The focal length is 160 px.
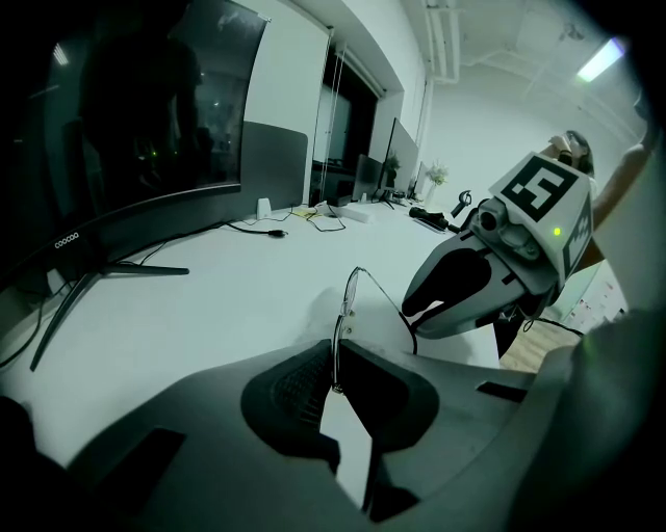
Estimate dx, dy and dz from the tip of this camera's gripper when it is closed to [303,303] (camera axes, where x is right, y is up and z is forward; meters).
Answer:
(-0.048, 0.002, 0.093)

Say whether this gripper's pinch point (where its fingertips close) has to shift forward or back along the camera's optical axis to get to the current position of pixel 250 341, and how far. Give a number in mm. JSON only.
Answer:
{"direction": "forward", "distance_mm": 36}

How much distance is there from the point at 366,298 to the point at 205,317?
0.713ft

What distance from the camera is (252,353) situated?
5.37 inches

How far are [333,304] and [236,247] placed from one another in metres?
0.231

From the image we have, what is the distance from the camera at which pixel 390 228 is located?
0.543 metres

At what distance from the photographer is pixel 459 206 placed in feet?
5.258

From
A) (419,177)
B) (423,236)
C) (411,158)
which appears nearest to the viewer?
(423,236)

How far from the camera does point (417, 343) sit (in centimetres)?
16.9

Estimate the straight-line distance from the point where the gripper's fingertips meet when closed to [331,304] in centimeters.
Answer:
10.0

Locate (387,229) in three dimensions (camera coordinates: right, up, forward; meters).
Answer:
(0.189, 0.127, 0.525)

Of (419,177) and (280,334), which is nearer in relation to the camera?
(280,334)

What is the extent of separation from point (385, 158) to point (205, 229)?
32.77 inches

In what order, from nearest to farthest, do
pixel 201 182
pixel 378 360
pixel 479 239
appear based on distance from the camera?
pixel 378 360, pixel 479 239, pixel 201 182

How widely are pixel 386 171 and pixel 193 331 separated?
971 millimetres

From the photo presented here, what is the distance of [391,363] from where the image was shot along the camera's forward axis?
6.8 cm

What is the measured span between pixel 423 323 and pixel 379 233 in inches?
15.07

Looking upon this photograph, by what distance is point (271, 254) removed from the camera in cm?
28.9

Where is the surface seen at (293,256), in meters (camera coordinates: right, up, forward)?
(-0.076, 0.018, 0.296)

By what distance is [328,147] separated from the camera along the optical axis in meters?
1.150

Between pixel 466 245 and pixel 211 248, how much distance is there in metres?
0.411

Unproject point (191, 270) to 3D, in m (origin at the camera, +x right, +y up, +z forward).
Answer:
(-0.238, -0.009, 0.211)

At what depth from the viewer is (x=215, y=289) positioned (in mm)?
194

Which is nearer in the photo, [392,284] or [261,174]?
[392,284]

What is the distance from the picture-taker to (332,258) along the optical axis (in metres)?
0.309

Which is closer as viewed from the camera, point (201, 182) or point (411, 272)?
point (201, 182)

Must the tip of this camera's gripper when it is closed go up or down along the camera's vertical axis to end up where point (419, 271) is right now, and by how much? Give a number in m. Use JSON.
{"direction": "up", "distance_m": 0.046}
